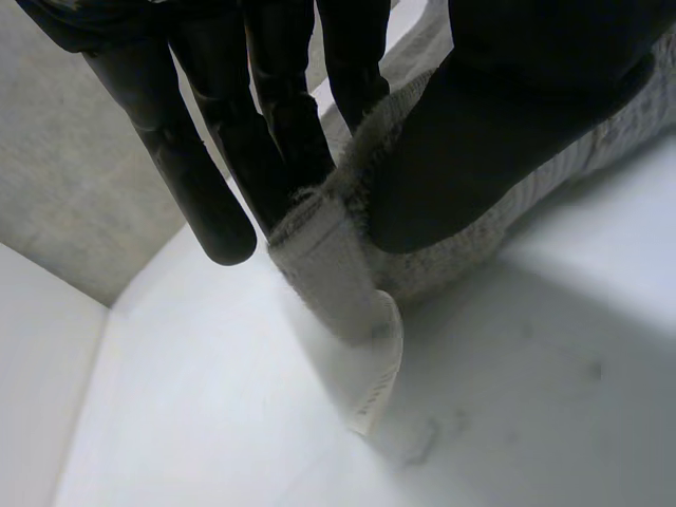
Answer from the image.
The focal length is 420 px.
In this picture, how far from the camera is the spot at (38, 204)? 56.5 cm
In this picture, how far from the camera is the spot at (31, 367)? 40.9 cm
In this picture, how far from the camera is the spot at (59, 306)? 53.1 cm
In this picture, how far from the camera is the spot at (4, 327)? 42.7 cm
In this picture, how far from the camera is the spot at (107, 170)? 58.1 cm
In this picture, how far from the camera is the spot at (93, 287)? 62.3 cm
